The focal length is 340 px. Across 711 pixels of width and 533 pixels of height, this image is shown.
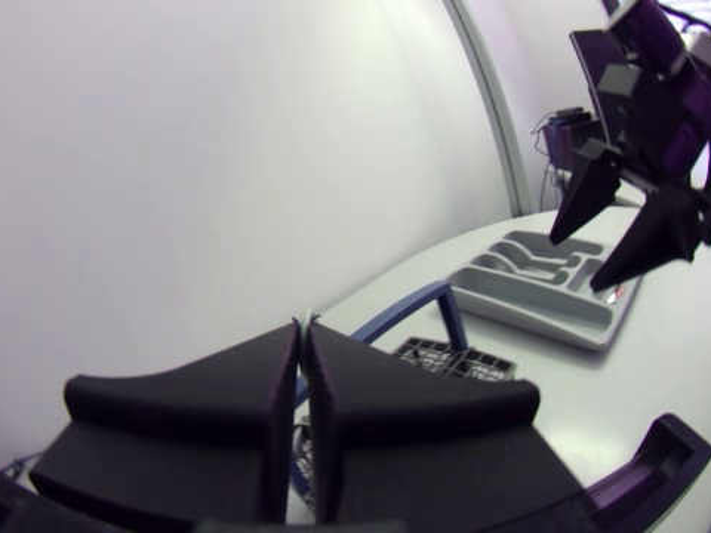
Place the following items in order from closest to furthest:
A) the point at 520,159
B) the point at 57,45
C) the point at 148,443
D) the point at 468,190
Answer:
the point at 148,443
the point at 57,45
the point at 520,159
the point at 468,190

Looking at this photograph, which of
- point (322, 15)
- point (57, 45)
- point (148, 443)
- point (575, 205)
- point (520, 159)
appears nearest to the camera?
point (148, 443)

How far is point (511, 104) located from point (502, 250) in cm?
112.4

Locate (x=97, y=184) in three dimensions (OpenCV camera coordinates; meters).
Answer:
(-0.503, -0.157, 0.502)

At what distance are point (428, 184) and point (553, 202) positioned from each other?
2.852ft

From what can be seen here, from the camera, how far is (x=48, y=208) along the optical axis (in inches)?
17.36

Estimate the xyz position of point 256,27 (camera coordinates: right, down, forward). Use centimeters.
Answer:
(-22.4, -59.6, 65.5)

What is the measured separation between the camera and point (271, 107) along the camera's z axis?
0.711m

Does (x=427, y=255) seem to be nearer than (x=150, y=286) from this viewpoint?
No

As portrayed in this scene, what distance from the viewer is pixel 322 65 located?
77.7cm

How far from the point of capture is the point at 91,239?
0.509m

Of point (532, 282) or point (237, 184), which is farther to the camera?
point (237, 184)

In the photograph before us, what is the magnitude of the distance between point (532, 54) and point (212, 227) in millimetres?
2113

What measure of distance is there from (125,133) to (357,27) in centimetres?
73.8

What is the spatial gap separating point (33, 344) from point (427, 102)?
1297 mm

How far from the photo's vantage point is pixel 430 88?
3.369ft

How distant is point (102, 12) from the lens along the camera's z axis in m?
0.423

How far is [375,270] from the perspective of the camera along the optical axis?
3.079 ft

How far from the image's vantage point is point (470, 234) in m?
0.980

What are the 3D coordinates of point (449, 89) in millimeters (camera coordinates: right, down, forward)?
(371, -638, 1088)

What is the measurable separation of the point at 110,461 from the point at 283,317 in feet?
2.553

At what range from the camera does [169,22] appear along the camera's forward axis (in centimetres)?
52.7

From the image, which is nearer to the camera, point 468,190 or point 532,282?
point 532,282
